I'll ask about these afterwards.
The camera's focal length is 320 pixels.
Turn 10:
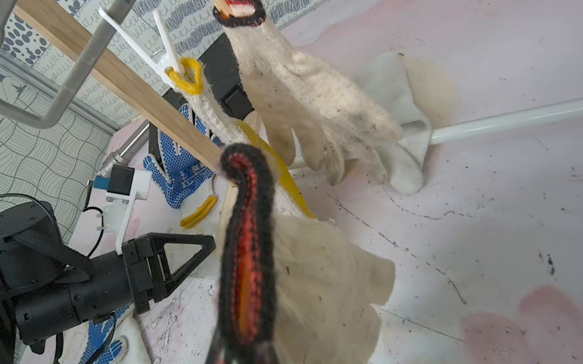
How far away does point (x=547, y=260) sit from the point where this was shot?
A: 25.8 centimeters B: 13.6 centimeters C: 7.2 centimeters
A
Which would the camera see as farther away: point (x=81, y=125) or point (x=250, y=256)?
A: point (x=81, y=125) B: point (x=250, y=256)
A
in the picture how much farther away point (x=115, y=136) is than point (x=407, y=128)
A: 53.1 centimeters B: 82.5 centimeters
A
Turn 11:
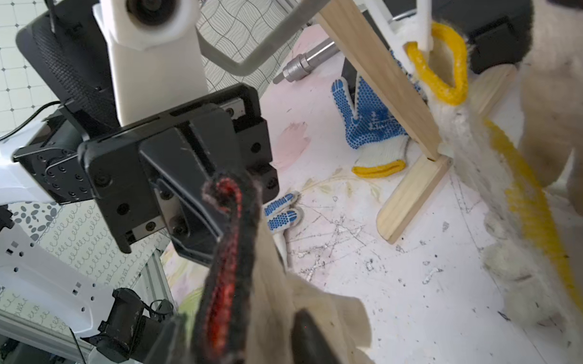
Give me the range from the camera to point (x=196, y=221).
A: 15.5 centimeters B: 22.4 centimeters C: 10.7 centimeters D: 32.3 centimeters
A
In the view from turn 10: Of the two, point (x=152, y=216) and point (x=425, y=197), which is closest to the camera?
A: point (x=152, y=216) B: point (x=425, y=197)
B
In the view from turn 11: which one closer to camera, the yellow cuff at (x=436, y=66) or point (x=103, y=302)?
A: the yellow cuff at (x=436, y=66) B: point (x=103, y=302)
A
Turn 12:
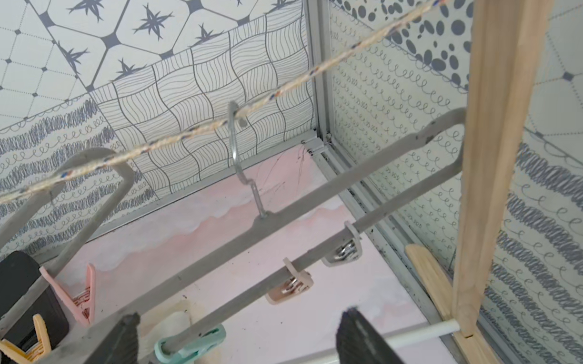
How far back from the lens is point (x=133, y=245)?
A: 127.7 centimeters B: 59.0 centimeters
B
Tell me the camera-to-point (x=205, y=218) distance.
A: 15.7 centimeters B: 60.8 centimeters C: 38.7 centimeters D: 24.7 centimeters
B
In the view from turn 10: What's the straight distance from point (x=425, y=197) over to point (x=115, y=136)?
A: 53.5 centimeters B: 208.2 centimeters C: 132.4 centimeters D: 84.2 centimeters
D
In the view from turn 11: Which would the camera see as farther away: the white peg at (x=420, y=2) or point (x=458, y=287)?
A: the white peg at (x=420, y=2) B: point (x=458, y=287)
B
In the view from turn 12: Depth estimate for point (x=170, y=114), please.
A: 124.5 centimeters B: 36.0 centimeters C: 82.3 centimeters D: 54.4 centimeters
D
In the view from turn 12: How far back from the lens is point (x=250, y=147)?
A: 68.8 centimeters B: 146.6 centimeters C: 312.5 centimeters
A
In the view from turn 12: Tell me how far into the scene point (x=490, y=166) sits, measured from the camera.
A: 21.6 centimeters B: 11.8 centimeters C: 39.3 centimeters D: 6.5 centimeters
A
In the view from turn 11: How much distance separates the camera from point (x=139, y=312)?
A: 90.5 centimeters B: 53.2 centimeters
B
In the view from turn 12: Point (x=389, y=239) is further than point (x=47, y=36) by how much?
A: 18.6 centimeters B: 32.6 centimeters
A
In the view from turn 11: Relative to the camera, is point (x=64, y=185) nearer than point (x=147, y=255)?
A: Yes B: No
A
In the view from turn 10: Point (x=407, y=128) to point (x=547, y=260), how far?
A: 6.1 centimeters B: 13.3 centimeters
B
